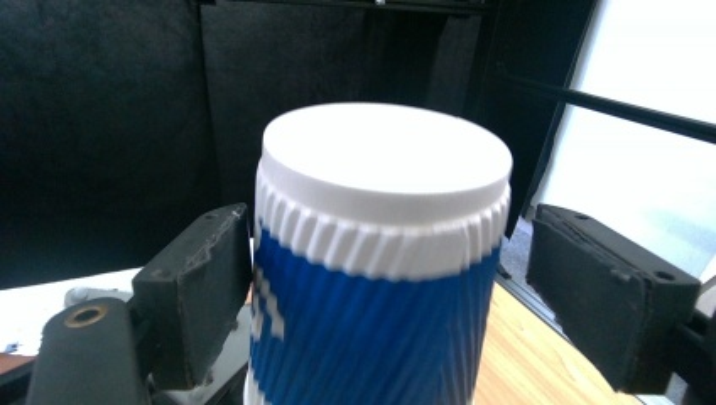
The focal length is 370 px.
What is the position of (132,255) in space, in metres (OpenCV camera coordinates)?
(-0.764, 0.183, 1.241)

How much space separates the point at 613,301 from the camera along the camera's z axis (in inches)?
2.70

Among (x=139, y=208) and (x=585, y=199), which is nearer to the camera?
(x=139, y=208)

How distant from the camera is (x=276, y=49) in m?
1.14

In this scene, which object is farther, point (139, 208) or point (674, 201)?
point (674, 201)

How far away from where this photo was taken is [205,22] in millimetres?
1031

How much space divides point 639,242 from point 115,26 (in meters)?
2.00

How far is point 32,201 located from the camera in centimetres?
102.4

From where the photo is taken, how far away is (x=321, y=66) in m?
1.23

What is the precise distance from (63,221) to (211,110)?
549mm

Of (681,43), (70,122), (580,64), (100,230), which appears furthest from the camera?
(580,64)

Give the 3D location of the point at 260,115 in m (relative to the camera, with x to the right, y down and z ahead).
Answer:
(-0.324, -0.290, 1.233)

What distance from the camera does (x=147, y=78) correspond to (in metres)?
1.02

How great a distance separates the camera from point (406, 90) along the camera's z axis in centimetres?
140.5

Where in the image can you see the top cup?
[380,279]

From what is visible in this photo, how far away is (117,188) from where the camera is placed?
1109 millimetres

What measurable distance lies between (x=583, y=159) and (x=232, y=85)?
1516 millimetres

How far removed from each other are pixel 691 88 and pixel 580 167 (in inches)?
18.74
